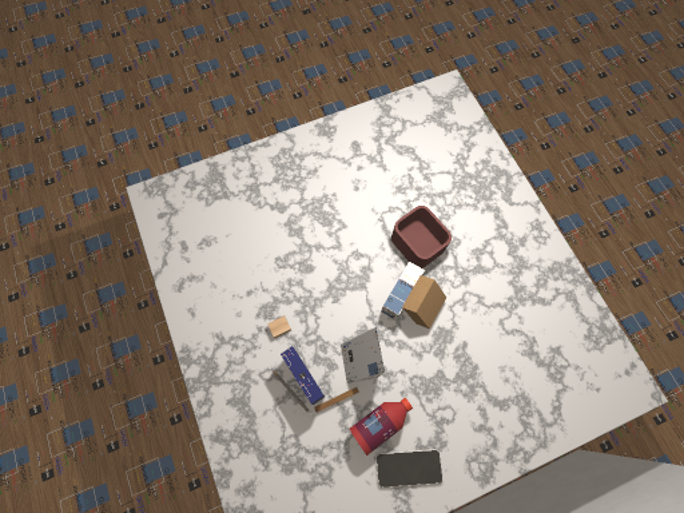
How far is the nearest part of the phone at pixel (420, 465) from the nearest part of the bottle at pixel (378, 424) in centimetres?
2
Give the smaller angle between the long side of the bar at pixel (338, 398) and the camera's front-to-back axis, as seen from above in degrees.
65
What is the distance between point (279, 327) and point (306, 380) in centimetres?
17
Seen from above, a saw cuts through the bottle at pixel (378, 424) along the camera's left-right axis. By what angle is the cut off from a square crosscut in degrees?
54
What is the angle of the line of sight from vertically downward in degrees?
19
